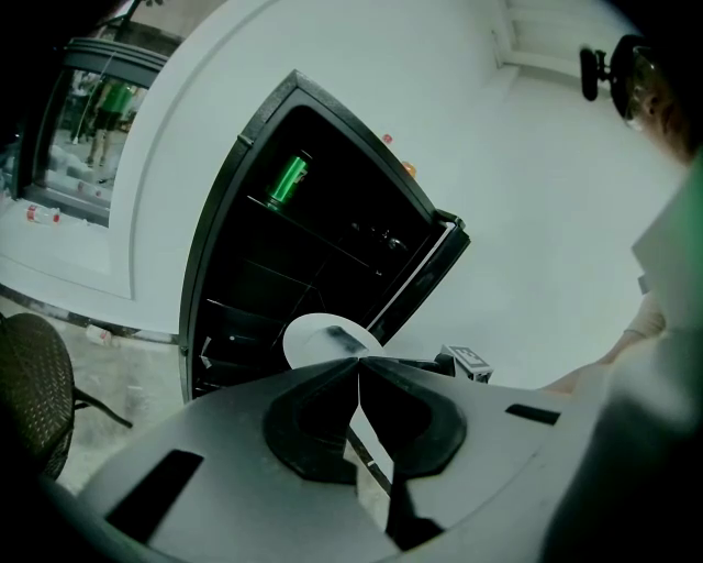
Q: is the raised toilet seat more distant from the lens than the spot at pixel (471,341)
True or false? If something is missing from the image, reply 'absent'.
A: absent
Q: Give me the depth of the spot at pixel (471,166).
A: 52.4 cm
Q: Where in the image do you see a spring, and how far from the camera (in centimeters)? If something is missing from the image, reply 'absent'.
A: absent
